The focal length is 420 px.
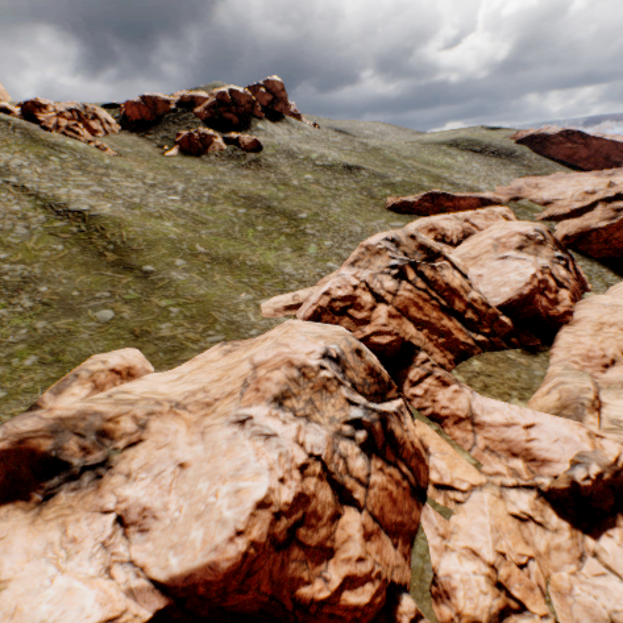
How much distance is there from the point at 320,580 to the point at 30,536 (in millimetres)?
11061

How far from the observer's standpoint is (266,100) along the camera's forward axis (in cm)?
7980

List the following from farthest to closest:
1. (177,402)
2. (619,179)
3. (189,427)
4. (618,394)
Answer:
1. (619,179)
2. (618,394)
3. (177,402)
4. (189,427)

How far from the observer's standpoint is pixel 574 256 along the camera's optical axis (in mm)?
48706

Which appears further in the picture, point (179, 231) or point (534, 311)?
point (179, 231)

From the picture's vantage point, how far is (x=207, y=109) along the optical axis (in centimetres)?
7050

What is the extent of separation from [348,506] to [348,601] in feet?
10.2

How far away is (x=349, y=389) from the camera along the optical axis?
20.6 metres

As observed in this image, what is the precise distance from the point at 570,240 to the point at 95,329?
52.0 metres

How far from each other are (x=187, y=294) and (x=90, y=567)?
861 inches

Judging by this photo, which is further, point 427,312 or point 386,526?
point 427,312

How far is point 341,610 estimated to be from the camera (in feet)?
47.5

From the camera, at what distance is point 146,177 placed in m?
54.6

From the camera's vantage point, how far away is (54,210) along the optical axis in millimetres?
40195

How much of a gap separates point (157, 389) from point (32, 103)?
57.6 m

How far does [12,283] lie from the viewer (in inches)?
1251

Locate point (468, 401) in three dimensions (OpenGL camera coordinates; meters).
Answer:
(9.85, -5.61, -25.73)

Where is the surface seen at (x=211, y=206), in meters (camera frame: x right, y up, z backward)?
(-11.61, 12.34, -50.59)

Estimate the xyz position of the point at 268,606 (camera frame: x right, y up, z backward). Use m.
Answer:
(-1.39, -9.65, -13.65)

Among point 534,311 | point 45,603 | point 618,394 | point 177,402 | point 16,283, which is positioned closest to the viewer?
point 45,603

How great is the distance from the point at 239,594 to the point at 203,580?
120 cm

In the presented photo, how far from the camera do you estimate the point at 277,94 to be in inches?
3176

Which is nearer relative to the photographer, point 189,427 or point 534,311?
point 189,427
